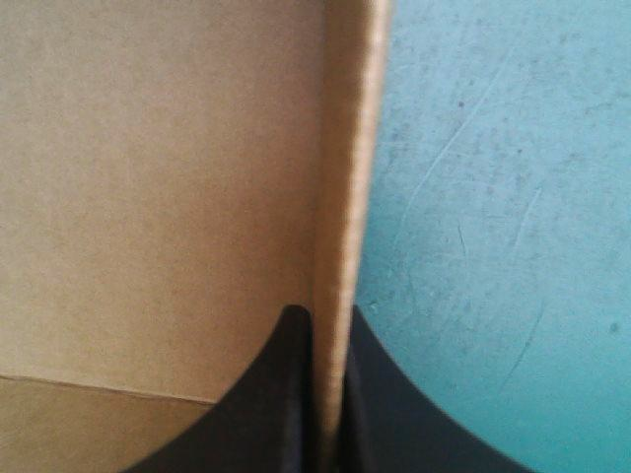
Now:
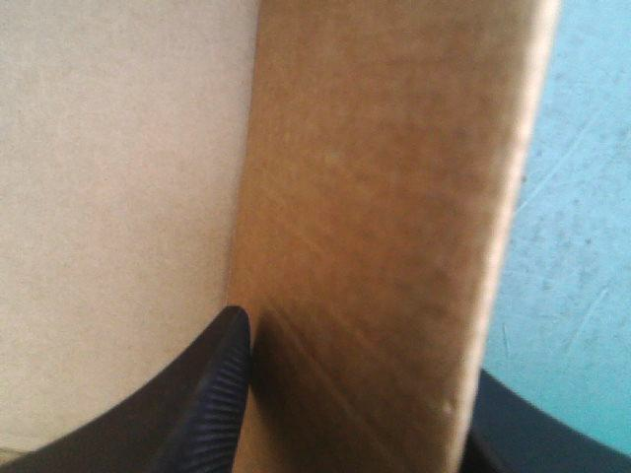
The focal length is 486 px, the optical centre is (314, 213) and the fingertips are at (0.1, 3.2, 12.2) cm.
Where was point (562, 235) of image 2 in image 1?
[497, 147]
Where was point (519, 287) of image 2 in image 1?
[467, 193]
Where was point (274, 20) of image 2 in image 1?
out of view
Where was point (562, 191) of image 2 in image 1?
[493, 112]
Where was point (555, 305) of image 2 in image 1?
[499, 207]
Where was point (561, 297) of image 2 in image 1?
[503, 199]
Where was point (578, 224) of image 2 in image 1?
[509, 137]
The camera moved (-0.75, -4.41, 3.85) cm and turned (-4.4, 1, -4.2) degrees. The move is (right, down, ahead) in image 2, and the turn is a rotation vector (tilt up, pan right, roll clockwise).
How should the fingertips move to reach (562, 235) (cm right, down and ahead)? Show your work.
Match in image 1: (497, 147)
Lens distortion: small
Corrected for the turn = (497, 147) rotated by (4.4, -1, 4.2) degrees = (495, 123)
Parallax in y = 123 - 235 = -112 px
Pixels from centre = 123 - 213 = -90 px
Depth = (focal length * move down - pixels from centre * move ahead) / parallax = (486 * (-4.41) - (-90) * 3.85) / (-112) = (-2143.26 - (-346.5)) / (-112) = -1796.76 / (-112) = 16.0 cm
Right of the camera = (x - centre x) * depth / focal length = (562 - 314) * 16.0 / 486 = 8.2 cm
Down from the camera = (y - centre y) * depth / focal length = (235 - 213) * 16.0 / 486 = 0.7 cm
Offset = (right, down, depth) - fingertips = (8.2, 0.7, 16.0) - (0.1, 3.2, 12.2) = (8.1, -2.5, 3.8) cm
Between the fingers? no
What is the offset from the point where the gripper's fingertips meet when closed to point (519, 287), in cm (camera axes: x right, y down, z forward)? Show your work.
Match in image 1: (467, 193)
Lens distortion: small
Corrected for the turn = (467, 193) rotated by (4.4, -1, 4.2) degrees = (461, 167)
Parallax in y = 167 - 287 = -120 px
Pixels from centre = 167 - 213 = -46 px
Depth = (focal length * move down - pixels from centre * move ahead) / parallax = (486 * (-4.41) - (-46) * 3.85) / (-120) = (-2143.26 - (-177.1)) / (-120) = -1966.16 / (-120) = 16.4 cm
Right of the camera = (x - centre x) * depth / focal length = (519 - 314) * 16.4 / 486 = 6.9 cm
Down from the camera = (y - centre y) * depth / focal length = (287 - 213) * 16.4 / 486 = 2.5 cm
Offset = (right, down, depth) - fingertips = (6.9, 2.5, 16.4) - (0.1, 3.2, 12.2) = (6.8, -0.7, 4.2) cm
Between the fingers? no
